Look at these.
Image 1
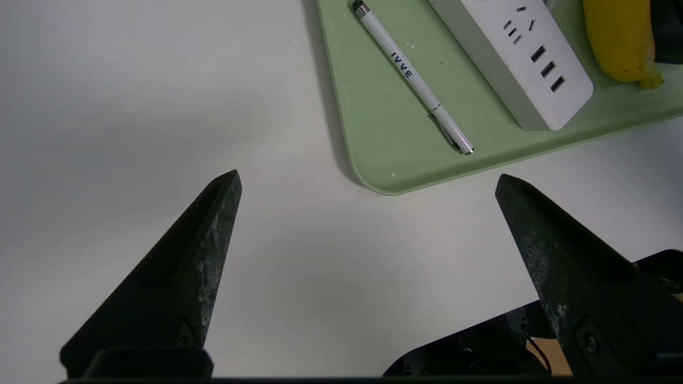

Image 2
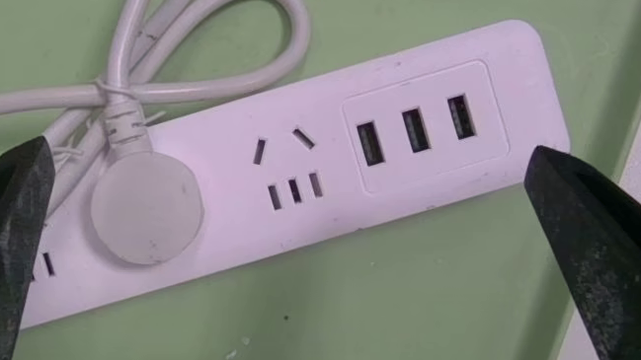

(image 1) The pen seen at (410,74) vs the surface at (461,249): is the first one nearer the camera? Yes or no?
yes
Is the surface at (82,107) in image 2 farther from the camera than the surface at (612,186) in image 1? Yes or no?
no
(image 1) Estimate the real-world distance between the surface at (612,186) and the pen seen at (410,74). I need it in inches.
~9.6 inches
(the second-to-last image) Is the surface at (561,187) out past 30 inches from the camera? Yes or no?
no
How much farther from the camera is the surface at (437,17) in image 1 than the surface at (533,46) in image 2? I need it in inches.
2.1 inches
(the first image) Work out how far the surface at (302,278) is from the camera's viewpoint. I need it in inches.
~10.2 inches
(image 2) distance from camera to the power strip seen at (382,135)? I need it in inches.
~7.7 inches
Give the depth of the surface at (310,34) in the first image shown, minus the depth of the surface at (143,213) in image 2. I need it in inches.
2.3 inches
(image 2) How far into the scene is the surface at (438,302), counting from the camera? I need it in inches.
~9.0 inches
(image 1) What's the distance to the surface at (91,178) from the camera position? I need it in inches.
~8.3 inches
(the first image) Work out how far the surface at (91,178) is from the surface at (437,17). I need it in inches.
~10.2 inches
